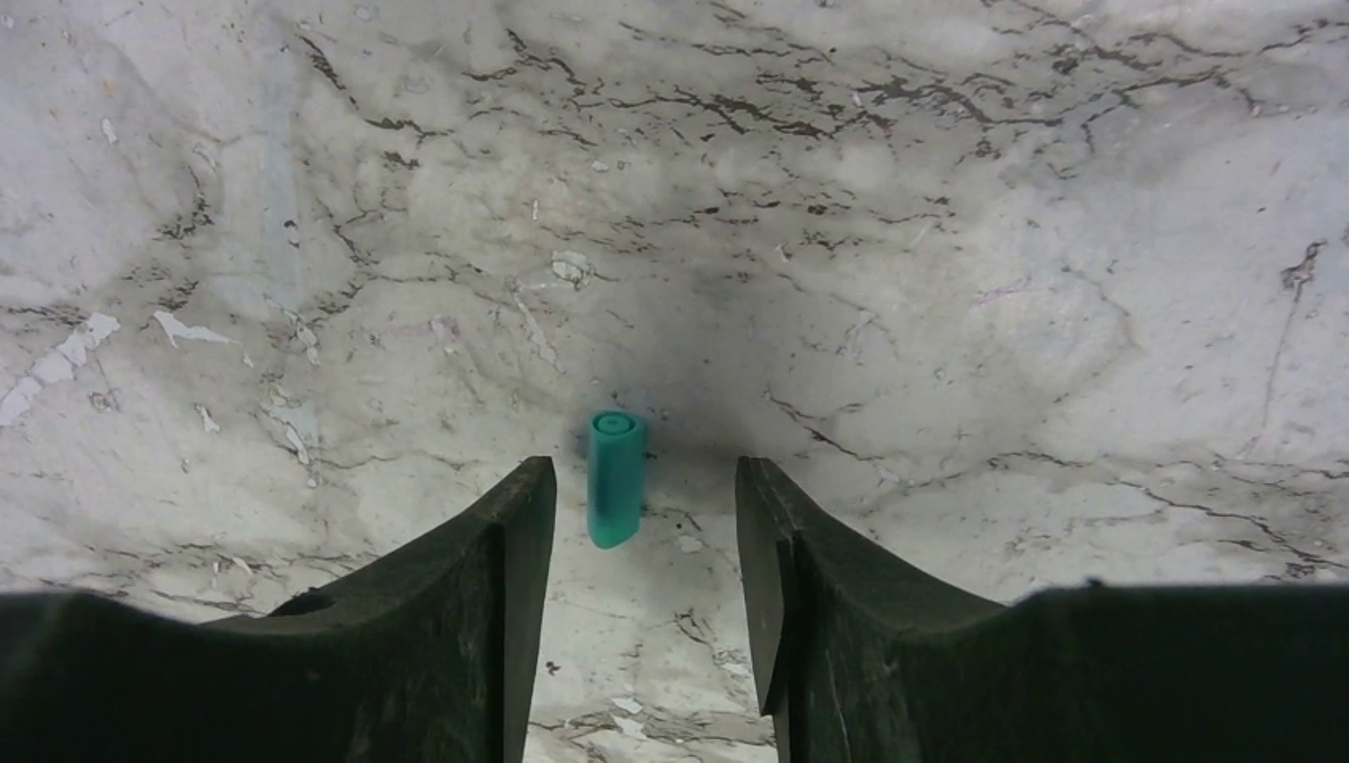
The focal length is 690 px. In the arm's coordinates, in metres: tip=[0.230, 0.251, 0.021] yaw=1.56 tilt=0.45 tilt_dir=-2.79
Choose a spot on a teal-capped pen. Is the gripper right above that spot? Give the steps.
Teal-capped pen: pixel (616, 485)
Where the gripper would land: (655, 449)
Error right in the picture ~ -0.008 m
Error up in the picture ~ -0.006 m
Picture right, in the arm's axes = (cos(yaw), sin(yaw)) = (cos(1.56), sin(1.56)) = (0.011, 1.000)
Picture up, in the arm's axes = (-sin(yaw), cos(yaw)) = (-1.000, 0.011)
Move = error right * picture right + error up * picture up = -0.008 * (0.011, 1.000) + (-0.006) * (-1.000, 0.011) = (0.006, -0.008) m
Target = tip + move = (0.230, 0.251) + (0.006, -0.008) = (0.236, 0.243) m
Length of the move = sqrt(0.006**2 + (-0.008)**2) = 0.010 m
Lined up (within 0.02 m)? 0.010 < 0.02, so yes
